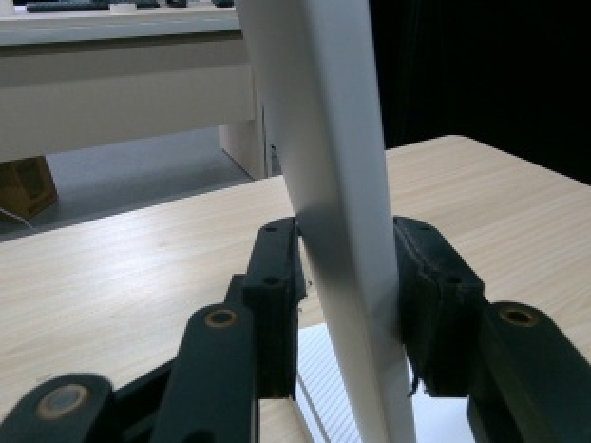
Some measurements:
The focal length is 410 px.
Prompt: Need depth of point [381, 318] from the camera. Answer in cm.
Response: about 8.0 cm

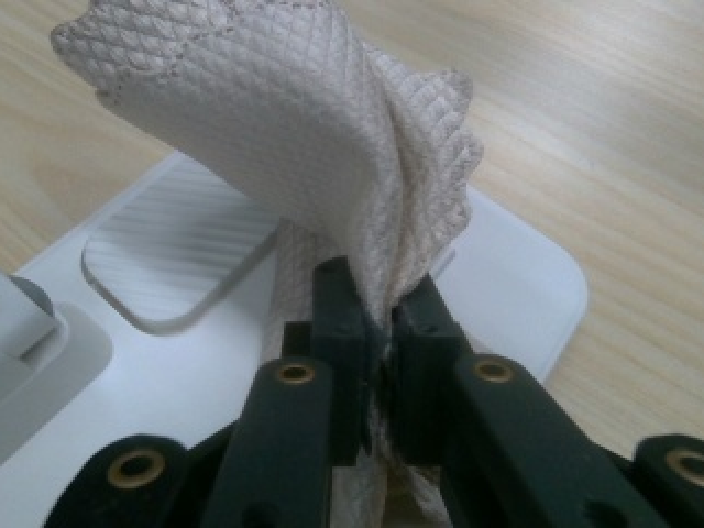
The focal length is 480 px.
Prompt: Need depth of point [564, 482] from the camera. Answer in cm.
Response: about 5.0 cm

